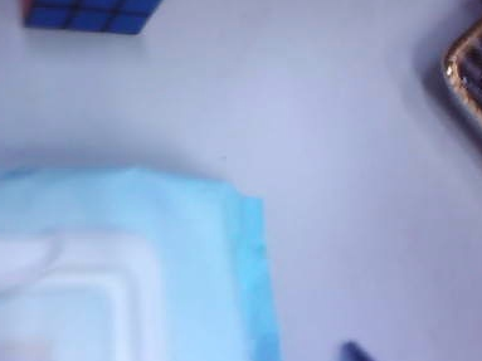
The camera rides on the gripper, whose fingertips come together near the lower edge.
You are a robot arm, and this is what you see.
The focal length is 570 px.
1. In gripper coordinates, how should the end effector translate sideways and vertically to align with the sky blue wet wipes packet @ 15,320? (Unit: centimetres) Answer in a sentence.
The sideways and vertical offset from the gripper's axis to the sky blue wet wipes packet @ 15,320 is 3.7 cm left and 4.9 cm down.
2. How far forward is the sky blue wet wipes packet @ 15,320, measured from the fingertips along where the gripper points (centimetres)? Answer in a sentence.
The along-axis distance from the fingertips to the sky blue wet wipes packet @ 15,320 works out to 4.9 cm.
